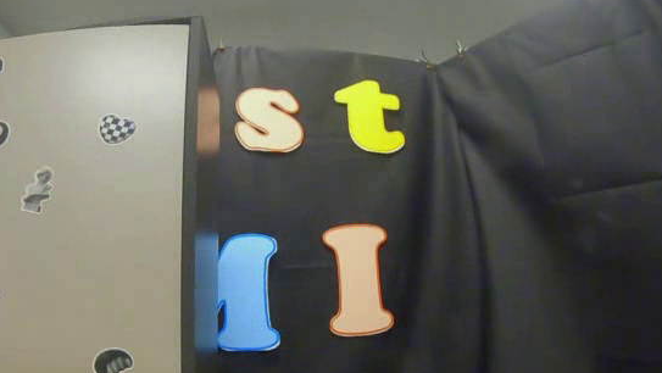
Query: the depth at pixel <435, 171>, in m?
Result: 1.122
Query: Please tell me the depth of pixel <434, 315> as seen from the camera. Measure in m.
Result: 0.961
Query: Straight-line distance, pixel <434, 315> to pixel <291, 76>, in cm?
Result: 88.0
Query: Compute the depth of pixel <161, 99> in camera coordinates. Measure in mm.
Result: 474
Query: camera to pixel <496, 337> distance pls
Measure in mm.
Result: 816
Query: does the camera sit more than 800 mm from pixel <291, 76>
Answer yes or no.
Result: yes
